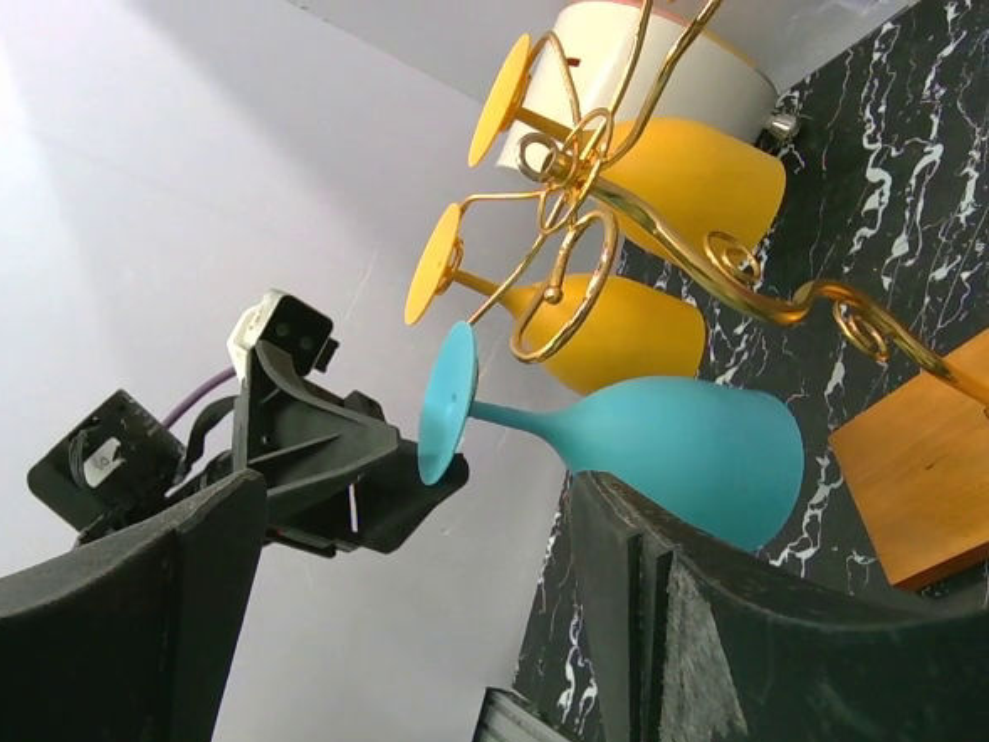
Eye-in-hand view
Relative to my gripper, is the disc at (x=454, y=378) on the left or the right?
Right
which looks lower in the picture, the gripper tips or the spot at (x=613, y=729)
The spot at (x=613, y=729)
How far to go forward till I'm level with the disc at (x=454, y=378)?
0.11 meters
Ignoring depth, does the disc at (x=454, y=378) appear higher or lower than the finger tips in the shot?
Higher
